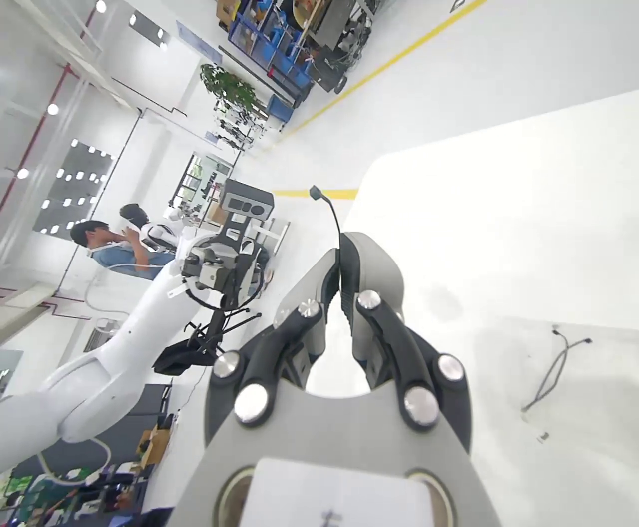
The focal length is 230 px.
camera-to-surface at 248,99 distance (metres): 4.71
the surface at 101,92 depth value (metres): 4.82
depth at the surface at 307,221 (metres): 2.41
